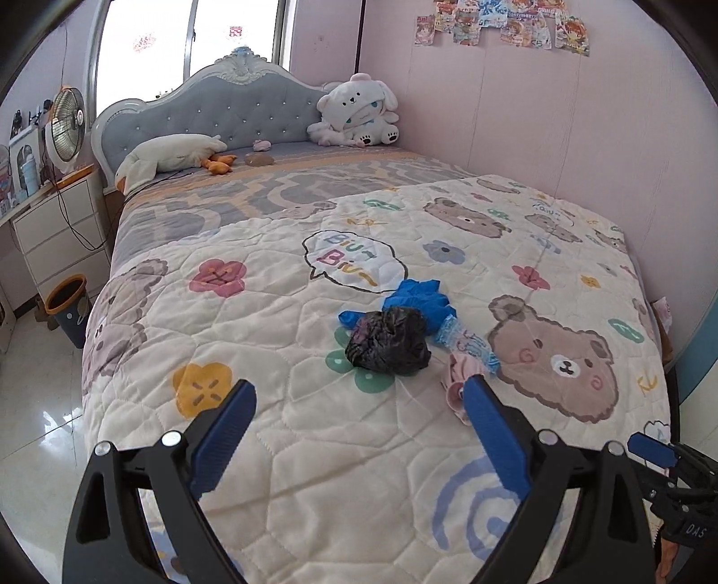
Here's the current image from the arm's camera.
The crumpled black bag at (388, 342) lies at roughly 231mm from the camera.
The blue glove at (419, 298) appears at a camera distance of 314mm.
The estimated depth of the white plush toy at (356, 114) from the camera is 1628mm.
The quilted bed at (314, 449) is at a depth of 185mm.
Weighing point (198, 371) against the white goose pillow at (172, 153) for camera distance, the nearer is point (198, 371).
